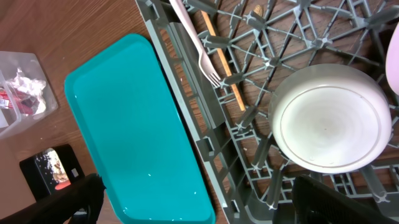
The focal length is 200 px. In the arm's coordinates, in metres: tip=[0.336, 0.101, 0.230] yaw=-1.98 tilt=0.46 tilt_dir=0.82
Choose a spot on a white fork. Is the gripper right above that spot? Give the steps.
White fork: at (196, 46)
Spot straight below the gripper: (266, 96)
Gap right in the picture ≈ -0.100 m
Gap up in the picture ≈ 0.070 m
Picture right, in the arm's axes = (cos(yaw), sin(yaw)) = (cos(-1.98), sin(-1.98)) = (-0.398, -0.917)
Picture up, in the arm's axes = (-sin(yaw), cos(yaw)) = (0.917, -0.398)
Move = gap right · picture right + gap up · picture up = -0.100 · (-0.398, -0.917) + 0.070 · (0.917, -0.398) = (0.104, 0.064) m
Target = tip + move = (0.336, 0.101) + (0.104, 0.064) = (0.440, 0.165) m
Length of the move = √(0.104² + 0.064²) = 0.122 m
Lined up (within 0.02 m)? 0.122 ≥ 0.02, so no
